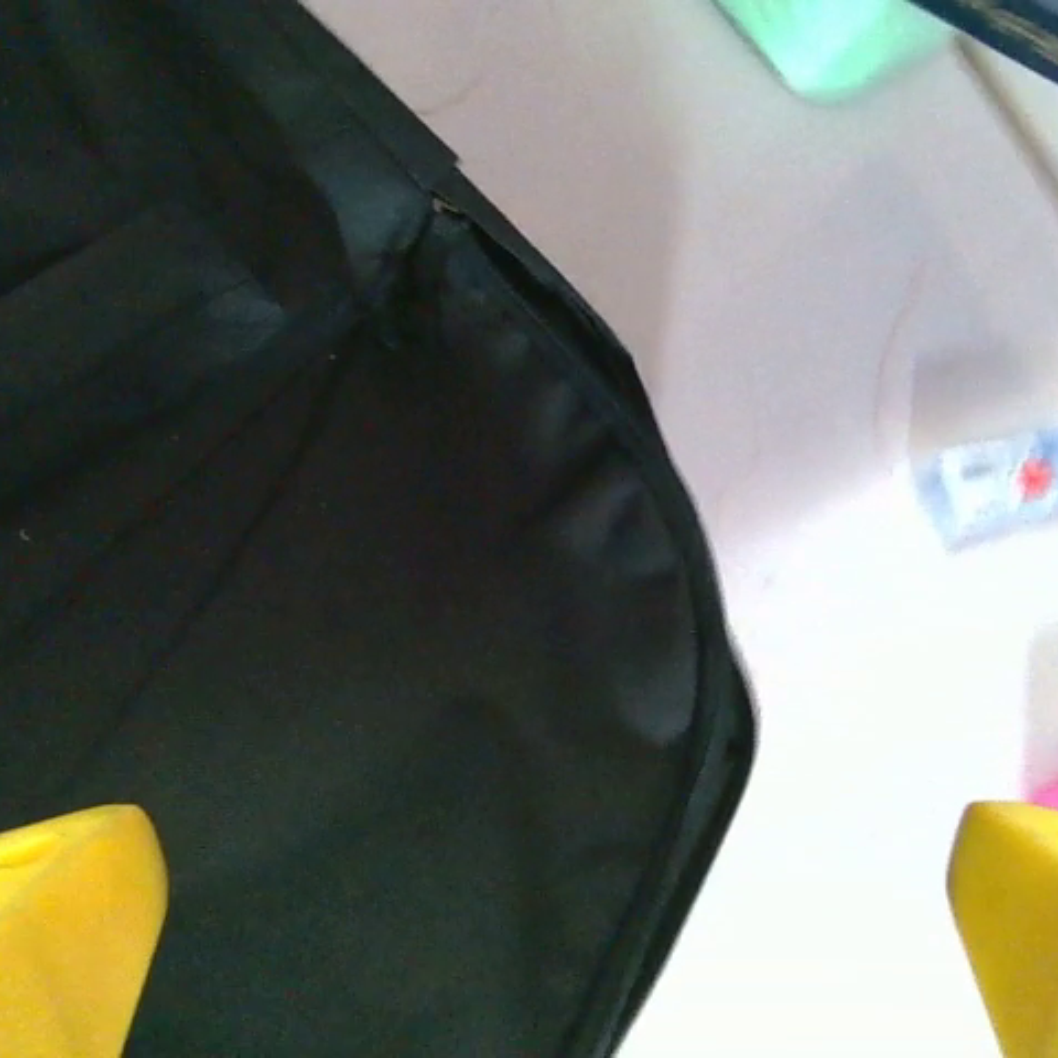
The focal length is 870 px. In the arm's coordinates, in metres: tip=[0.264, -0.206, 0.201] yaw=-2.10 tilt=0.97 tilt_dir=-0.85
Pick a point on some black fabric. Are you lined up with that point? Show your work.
Black fabric: pixel (276, 552)
Where the gripper would land if lowered straight down: (321, 890)
Error right in the image ≈ -0.021 m
Error up in the image ≈ 0.084 m
Image right, in the arm's axes = (cos(yaw), sin(yaw)) = (cos(-2.10), sin(-2.10)) = (-0.505, -0.863)
Image up, in the arm's axes = (-sin(yaw), cos(yaw)) = (0.863, -0.505)
Move = error right × image right + error up × image up = -0.021 × (-0.505, -0.863) + 0.084 × (0.863, -0.505) = (0.083, -0.024) m
Target = tip + move = (0.264, -0.206) + (0.083, -0.024) = (0.347, -0.230) m
Length of the move = √(0.083² + (-0.024)²) = 0.086 m
Lined up (within 0.02 m)? 0.086 ≥ 0.02, so no
